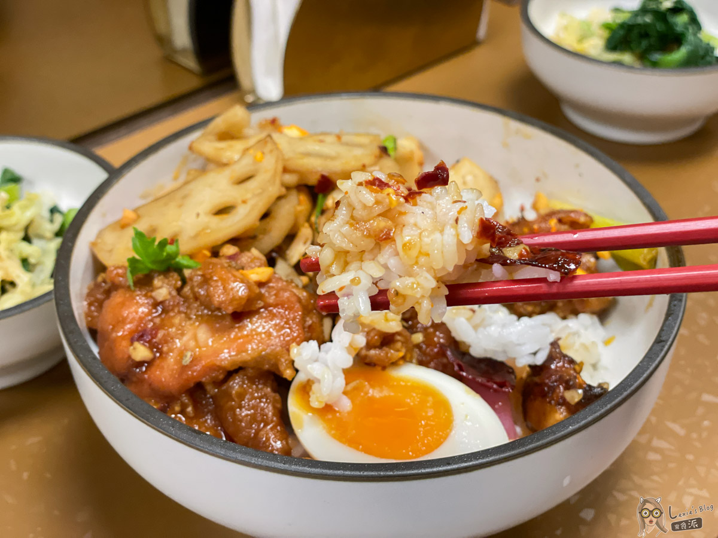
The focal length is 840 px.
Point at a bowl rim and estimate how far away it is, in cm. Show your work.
Position in the image: (361, 470)
Edge pixels: (68, 345), (675, 333)
Size in the image = sqrt((675 - 68)^2 + (345 - 333)^2) = 607 px
True size: about 14.0 cm
Depth = focal length * true size / size in the image = 840 * 14.0 / 607 = 19.4 cm
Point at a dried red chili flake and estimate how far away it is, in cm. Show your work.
Position in the image: (528, 253)
Edge pixels: (478, 234), (577, 268)
Size in the image = sqrt((577 - 478)^2 + (268 - 234)^2) = 105 px
True size: about 2.3 cm
Depth = focal length * true size / size in the image = 840 * 2.3 / 105 = 18.4 cm
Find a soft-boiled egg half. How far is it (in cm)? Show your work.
Position in the image: (395, 416)
Edge pixels: (289, 416), (500, 421)
Size in the image = sqrt((500 - 289)^2 + (421 - 416)^2) = 211 px
True size: about 5.7 cm
Depth = focal length * true size / size in the image = 840 * 5.7 / 211 = 22.7 cm
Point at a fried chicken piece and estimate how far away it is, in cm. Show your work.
Position in the image: (198, 326)
Edge pixels: (97, 337), (319, 318)
Size in the image = sqrt((319 - 97)^2 + (337 - 318)^2) = 223 px
True size: about 6.2 cm
Depth = focal length * true size / size in the image = 840 * 6.2 / 223 = 23.4 cm
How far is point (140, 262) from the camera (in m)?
0.243
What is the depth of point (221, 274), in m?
0.233
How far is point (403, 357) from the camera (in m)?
0.245
